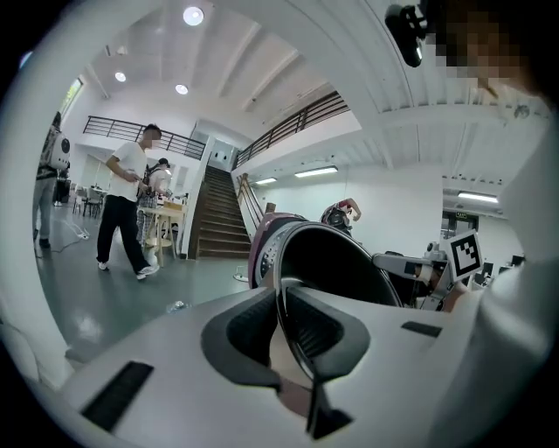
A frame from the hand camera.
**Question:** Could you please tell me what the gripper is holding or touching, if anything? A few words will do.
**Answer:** Rim of a dark, hollow, rounded object

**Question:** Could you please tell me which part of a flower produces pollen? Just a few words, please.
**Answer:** The anther of the stamen

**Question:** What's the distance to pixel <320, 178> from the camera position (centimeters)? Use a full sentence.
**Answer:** Relative to the camera, pixel <320, 178> sits at a depth of 337 centimeters.

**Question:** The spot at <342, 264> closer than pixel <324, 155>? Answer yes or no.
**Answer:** Yes.

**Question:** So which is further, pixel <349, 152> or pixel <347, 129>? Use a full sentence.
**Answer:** Of the two, pixel <349, 152> and pixel <347, 129>, the farther is pixel <349, 152>.

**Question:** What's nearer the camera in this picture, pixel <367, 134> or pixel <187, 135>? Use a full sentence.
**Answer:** Comparing pixel <367, 134> with pixel <187, 135>, the nearer to the camera is pixel <367, 134>.

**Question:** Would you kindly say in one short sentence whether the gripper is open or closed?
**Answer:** The gripper's fingers are closed together.

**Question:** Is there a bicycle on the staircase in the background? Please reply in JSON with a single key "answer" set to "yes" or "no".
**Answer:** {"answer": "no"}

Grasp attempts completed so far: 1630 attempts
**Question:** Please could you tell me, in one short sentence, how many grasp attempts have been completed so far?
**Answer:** So far, 1630 grasp attempts have been completed.

